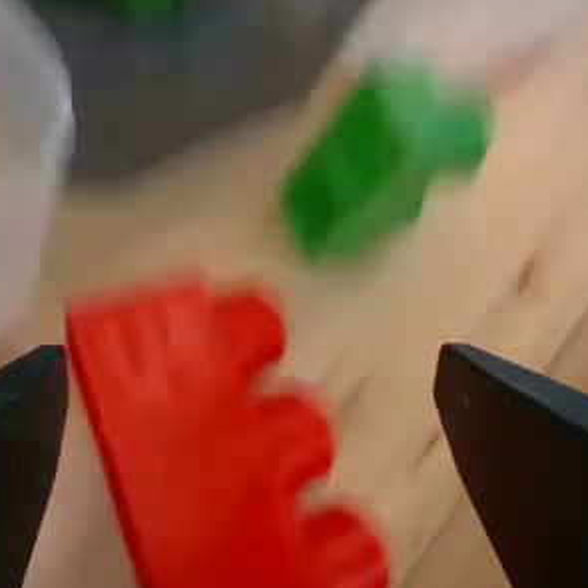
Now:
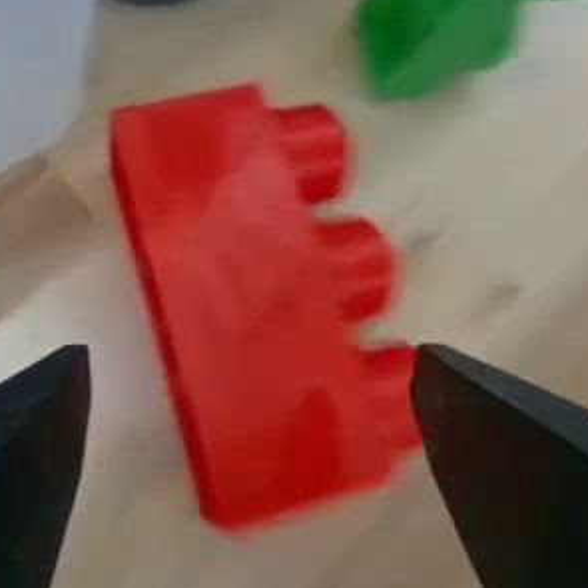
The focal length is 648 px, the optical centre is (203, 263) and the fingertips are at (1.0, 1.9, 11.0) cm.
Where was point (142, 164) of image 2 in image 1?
[97, 354]
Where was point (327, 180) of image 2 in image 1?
[264, 357]
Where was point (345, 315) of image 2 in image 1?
[288, 485]
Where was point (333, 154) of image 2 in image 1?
[268, 334]
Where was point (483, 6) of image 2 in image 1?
[390, 198]
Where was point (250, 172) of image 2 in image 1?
[193, 358]
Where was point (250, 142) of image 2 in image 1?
[191, 331]
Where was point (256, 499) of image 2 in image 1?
out of view
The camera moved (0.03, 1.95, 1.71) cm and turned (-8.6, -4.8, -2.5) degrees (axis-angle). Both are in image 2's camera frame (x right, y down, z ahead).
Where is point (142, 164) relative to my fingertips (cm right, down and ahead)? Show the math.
In image 1: (97, 354)
Lens distortion: small
Without the rotation = (97, 354) rotated by (8.6, 4.8, 2.5) degrees = (151, 252)
Parallax in y = 252 - 164 = 88 px
Pixels from centre = 252 - 263 = -11 px
Depth = (focal length · move down - pixels from centre · move ahead) / parallax = (648 · 1.95 - (-11) · 1.71) / 88 = (1263.6 - (-18.81)) / 88 = 1282.41 / 88 = 14.6 cm
Right of the camera = (x - centre x) · depth / focal length = (142 - 203) · 14.6 / 648 = -1.4 cm
Down from the camera = (y - centre y) · depth / focal length = (164 - 263) · 14.6 / 648 = -2.2 cm
From the fingertips = (right, down, depth) - fingertips = (-1.4, -2.2, 14.6) - (1.0, 1.9, 11.0) = (-2.4, -4.1, 3.6) cm
Between the fingers? no
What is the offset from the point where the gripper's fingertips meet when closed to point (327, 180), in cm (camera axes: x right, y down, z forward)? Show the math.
In image 1: (264, 357)
Lens distortion: small
Without the rotation = (264, 357) rotated by (8.6, 4.8, 2.5) degrees = (316, 263)
Parallax in y = 263 - 180 = 83 px
Pixels from centre = 263 - 263 = 0 px
Depth = (focal length · move down - pixels from centre · move ahead) / parallax = (648 · 1.95 - 0 · 1.71) / 83 = (1263.6 - 0) / 83 = 1263.6 / 83 = 15.2 cm
Right of the camera = (x - centre x) · depth / focal length = (327 - 203) · 15.2 / 648 = 2.9 cm
Down from the camera = (y - centre y) · depth / focal length = (180 - 263) · 15.2 / 648 = -1.9 cm
From the fingertips = (right, down, depth) - fingertips = (2.9, -1.9, 15.2) - (1.0, 1.9, 11.0) = (1.9, -3.8, 4.2) cm
Between the fingers? no
